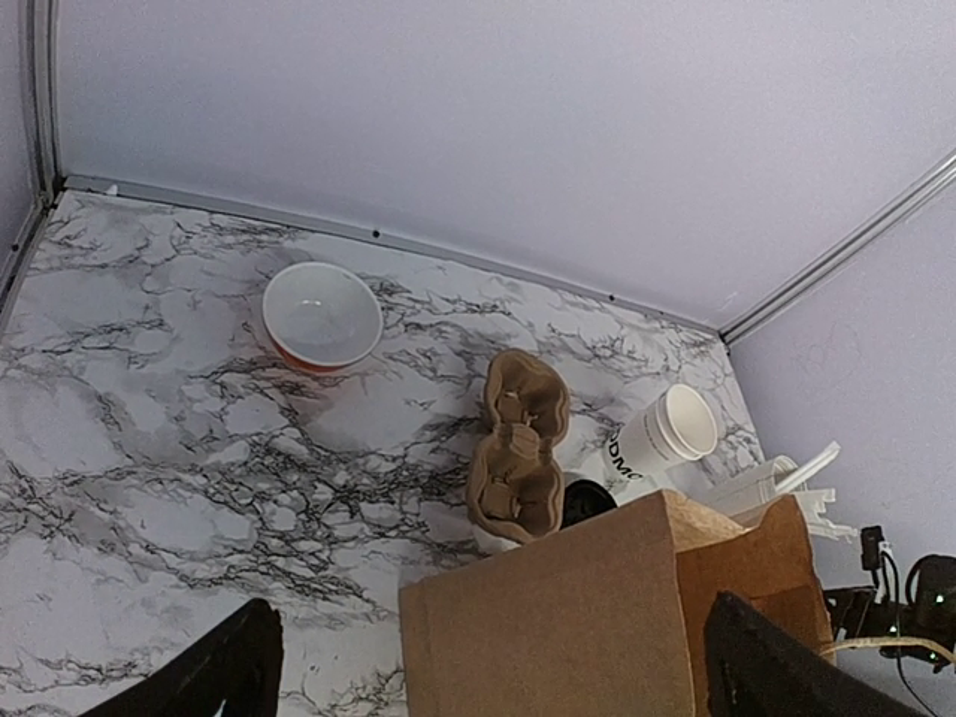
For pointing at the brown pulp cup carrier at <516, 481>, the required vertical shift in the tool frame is down.
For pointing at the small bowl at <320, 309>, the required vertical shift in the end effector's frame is down.
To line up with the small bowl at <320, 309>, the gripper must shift left.
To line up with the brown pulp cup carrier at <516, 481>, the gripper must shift right.
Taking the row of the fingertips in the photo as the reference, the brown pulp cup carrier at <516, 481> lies above it.
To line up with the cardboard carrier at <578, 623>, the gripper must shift right.
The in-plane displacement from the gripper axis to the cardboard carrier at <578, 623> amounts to 4.1 cm right and 10.5 cm down.
